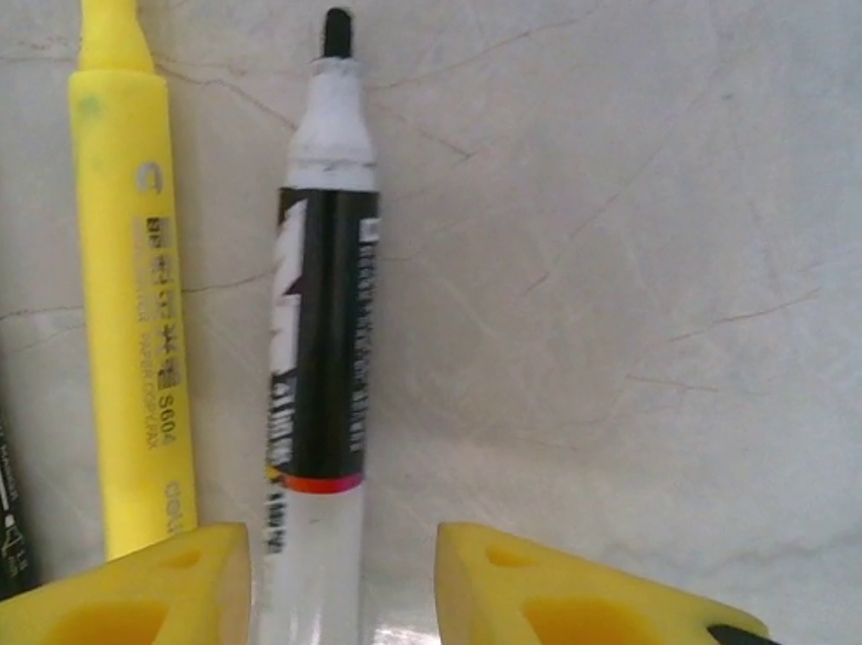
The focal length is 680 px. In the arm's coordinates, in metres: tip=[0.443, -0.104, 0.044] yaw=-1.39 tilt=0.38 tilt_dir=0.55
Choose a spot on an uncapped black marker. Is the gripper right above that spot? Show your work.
Uncapped black marker: at (326, 316)
Spot straight below the gripper: (354, 518)
Gap right in the picture ≈ -0.003 m
Gap up in the picture ≈ 0.033 m
Picture right, in the arm's axes = (cos(yaw), sin(yaw)) = (cos(-1.39), sin(-1.39)) = (0.180, -0.984)
Picture up, in the arm's axes = (-sin(yaw), cos(yaw)) = (0.984, 0.180)
Move = gap right × picture right + gap up × picture up = -0.003 × (0.180, -0.984) + 0.033 × (0.984, 0.180) = (0.032, 0.009) m
Goal = tip + move = (0.443, -0.104) + (0.032, 0.009) = (0.475, -0.095) m
Length of the move = √(0.032² + 0.009²) = 0.033 m
Lined up (within 0.02 m)? 0.033 ≥ 0.02, so no
